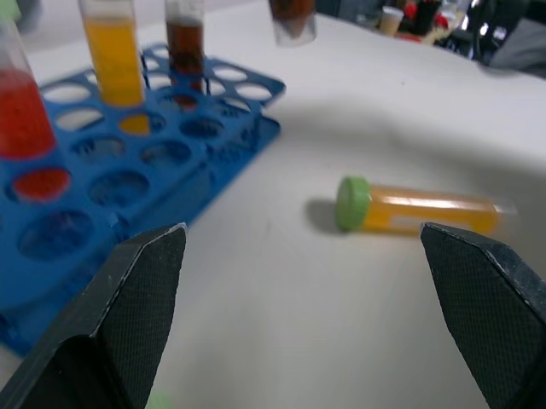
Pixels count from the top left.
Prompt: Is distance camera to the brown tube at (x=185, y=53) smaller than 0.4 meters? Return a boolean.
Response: True

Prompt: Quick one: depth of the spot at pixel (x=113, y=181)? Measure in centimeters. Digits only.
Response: 17.4

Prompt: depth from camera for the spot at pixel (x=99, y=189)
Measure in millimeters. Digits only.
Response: 167

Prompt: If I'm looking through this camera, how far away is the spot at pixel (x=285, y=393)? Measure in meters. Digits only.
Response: 0.142

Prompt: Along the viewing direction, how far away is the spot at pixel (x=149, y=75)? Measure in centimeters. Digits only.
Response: 26.5

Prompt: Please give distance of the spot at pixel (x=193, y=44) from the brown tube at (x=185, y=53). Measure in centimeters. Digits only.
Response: 0.9

